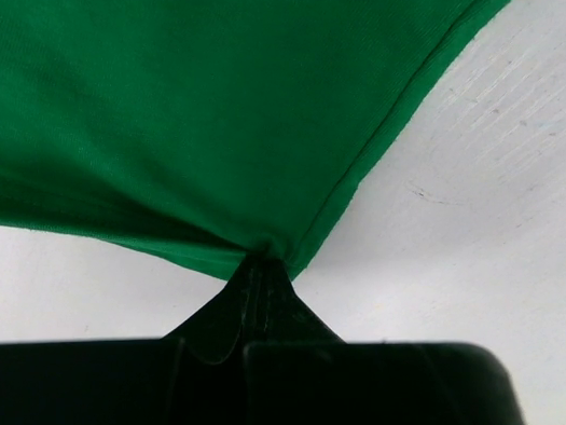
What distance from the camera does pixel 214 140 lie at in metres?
0.119

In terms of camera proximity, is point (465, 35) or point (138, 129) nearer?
point (465, 35)

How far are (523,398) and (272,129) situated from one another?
19.0 cm

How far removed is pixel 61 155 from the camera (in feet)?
0.413

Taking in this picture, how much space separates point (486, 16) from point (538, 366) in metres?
0.161

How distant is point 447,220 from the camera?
129 millimetres

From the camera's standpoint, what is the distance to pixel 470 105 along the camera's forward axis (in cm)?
10.3

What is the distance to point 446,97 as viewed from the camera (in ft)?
0.336

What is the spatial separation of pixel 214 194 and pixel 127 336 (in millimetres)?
99

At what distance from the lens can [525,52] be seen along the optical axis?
0.307 ft

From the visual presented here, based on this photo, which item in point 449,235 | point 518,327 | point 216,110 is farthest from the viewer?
point 518,327

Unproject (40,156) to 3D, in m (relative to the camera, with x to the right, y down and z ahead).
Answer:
(-0.073, -0.017, 0.127)

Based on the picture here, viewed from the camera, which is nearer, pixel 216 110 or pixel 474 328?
pixel 216 110

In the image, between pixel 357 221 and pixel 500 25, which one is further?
pixel 357 221

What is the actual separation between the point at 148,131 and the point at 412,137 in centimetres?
7.2

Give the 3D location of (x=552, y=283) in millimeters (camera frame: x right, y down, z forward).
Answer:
(94, 25, 146)

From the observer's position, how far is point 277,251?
0.146 m

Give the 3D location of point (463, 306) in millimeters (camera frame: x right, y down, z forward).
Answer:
(68, 36, 159)

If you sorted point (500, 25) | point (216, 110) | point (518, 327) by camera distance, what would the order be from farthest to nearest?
point (518, 327) → point (216, 110) → point (500, 25)

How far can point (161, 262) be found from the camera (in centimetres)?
15.4

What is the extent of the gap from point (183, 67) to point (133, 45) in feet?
0.042

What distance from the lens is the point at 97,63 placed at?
0.106 metres
